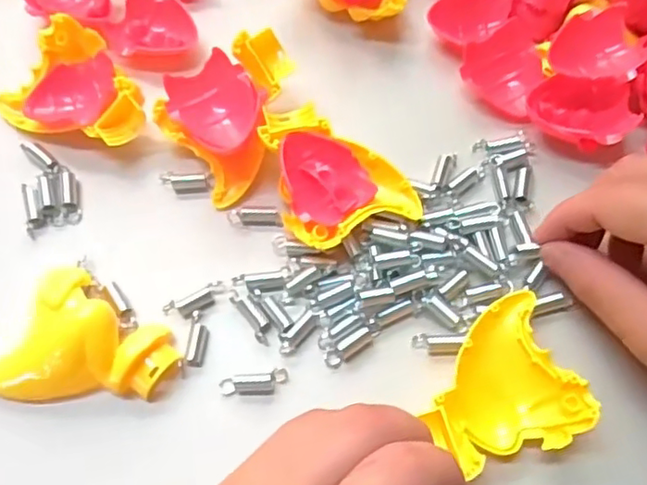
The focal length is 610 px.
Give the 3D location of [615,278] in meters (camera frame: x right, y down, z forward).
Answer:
(0.115, 0.014, 0.241)

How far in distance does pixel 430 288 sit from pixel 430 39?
5.50 inches

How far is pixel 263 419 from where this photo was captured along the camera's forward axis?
0.838ft

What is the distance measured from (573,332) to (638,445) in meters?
0.051

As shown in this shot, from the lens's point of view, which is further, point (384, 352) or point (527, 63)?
point (527, 63)

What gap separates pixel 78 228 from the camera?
0.283m

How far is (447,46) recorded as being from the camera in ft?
1.053

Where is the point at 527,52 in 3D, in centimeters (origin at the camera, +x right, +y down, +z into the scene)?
(10.2, -9.5, 30.6)

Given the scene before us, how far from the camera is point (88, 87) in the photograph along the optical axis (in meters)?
0.298

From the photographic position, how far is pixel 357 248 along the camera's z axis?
0.276 m

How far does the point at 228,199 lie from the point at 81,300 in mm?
79

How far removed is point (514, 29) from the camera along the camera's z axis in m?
0.303

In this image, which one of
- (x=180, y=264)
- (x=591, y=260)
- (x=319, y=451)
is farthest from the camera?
(x=180, y=264)

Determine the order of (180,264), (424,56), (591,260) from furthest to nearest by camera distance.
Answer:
(424,56)
(180,264)
(591,260)

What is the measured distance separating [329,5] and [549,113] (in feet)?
0.409

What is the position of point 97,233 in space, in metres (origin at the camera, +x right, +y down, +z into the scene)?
(-0.104, -0.004, 0.282)

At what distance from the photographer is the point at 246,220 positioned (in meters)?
0.281

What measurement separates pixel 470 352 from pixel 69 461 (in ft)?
0.550

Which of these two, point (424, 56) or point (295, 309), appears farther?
point (424, 56)

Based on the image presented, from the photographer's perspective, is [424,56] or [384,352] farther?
[424,56]

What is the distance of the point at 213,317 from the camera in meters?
0.269

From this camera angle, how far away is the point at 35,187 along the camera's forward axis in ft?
0.925

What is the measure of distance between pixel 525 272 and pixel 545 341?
3.2 cm
